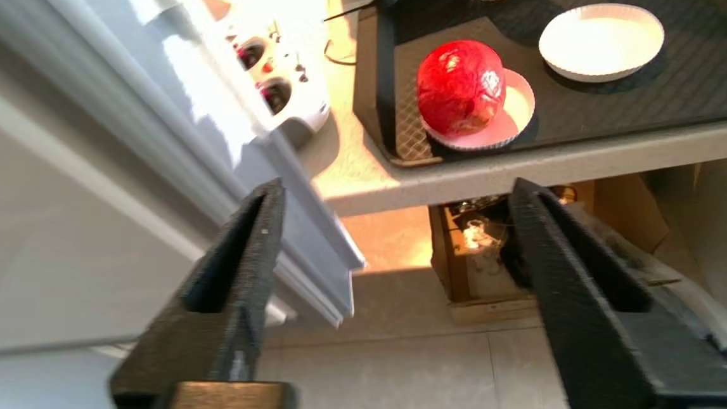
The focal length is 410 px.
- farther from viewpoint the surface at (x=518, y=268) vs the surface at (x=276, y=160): The surface at (x=518, y=268)
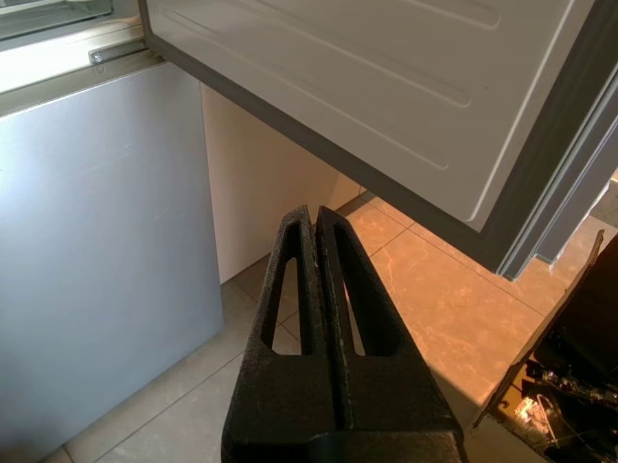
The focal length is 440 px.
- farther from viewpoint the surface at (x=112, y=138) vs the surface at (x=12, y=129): The surface at (x=112, y=138)
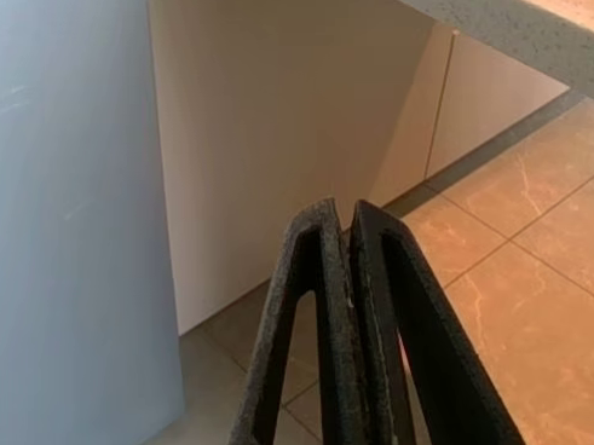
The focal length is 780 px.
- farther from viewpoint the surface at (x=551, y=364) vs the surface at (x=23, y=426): The surface at (x=551, y=364)
